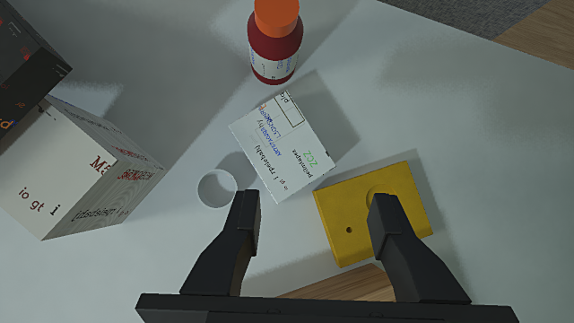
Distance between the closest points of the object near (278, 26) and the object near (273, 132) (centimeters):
1.6 cm
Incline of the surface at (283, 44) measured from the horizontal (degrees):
64 deg
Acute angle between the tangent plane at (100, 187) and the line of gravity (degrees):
0 deg
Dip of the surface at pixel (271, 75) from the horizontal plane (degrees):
90 deg
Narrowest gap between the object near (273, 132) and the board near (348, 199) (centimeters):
0.8 cm
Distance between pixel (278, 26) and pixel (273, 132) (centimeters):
8.2 cm
